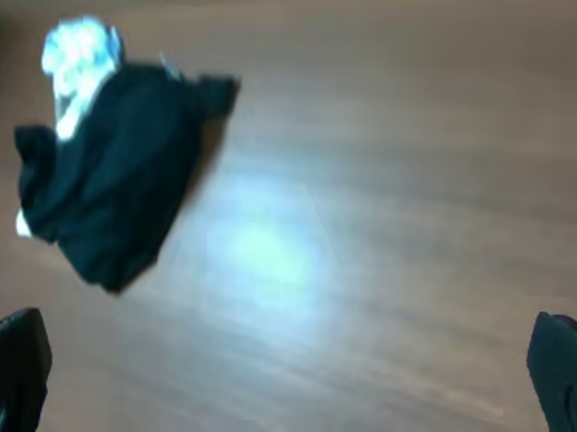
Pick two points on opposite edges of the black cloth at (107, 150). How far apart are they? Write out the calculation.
True size: about 23.0 cm
Edges: (60, 245), (150, 64)
Size in the image = sqrt((150 - 60)^2 + (245 - 64)^2) = 202 px
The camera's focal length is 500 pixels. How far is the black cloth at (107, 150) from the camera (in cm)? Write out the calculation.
Distance from the camera = focal length * true size / size in the image = 500 * 23.0 / 202 = 56.9 cm
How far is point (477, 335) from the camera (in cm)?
37.5
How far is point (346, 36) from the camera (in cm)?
53.7
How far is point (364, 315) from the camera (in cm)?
42.0
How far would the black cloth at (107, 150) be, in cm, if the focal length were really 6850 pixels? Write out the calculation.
Distance from the camera = focal length * true size / size in the image = 6850 * 23.0 / 202 = 780.0 cm
